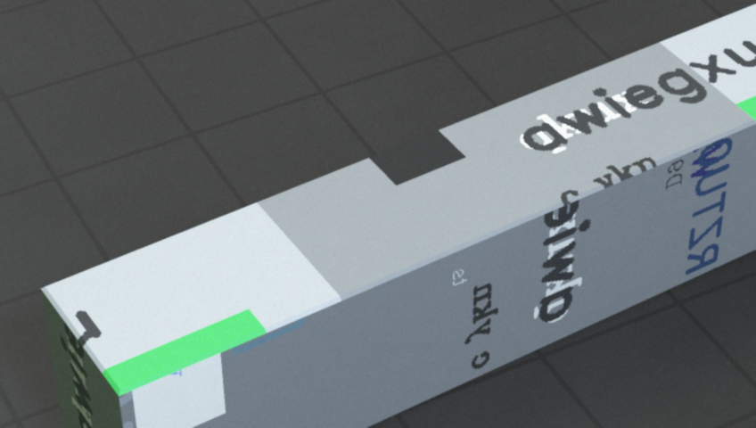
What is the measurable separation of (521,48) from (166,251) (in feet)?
0.544

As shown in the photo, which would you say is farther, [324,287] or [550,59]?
[550,59]

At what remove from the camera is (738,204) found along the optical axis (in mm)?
500

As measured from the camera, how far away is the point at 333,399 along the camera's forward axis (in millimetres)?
458

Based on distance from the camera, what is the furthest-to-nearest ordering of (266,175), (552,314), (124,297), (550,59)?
(550,59), (266,175), (552,314), (124,297)

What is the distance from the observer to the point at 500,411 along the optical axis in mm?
475

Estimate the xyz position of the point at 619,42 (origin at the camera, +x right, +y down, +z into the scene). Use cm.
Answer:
(6.9, -4.9, 58.4)

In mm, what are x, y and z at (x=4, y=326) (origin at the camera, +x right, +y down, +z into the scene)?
(-91, 27, 499)

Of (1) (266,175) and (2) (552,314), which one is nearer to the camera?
(2) (552,314)

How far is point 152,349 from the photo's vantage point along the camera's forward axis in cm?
42.9

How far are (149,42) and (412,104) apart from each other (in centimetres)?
8.1

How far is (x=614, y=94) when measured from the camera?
493 mm

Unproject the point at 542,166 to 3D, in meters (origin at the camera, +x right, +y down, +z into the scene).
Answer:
(0.038, -0.011, 0.473)

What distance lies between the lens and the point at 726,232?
504 mm

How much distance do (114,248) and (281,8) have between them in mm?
111

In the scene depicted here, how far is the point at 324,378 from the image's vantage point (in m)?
0.452

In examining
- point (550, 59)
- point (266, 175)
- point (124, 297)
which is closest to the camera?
point (124, 297)

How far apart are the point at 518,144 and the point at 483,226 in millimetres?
30

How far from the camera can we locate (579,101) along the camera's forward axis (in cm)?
49.1

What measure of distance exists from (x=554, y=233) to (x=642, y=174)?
2.5cm

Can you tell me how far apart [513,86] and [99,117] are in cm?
11.4

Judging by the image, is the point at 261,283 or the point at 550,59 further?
the point at 550,59

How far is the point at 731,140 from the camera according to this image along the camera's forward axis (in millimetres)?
484
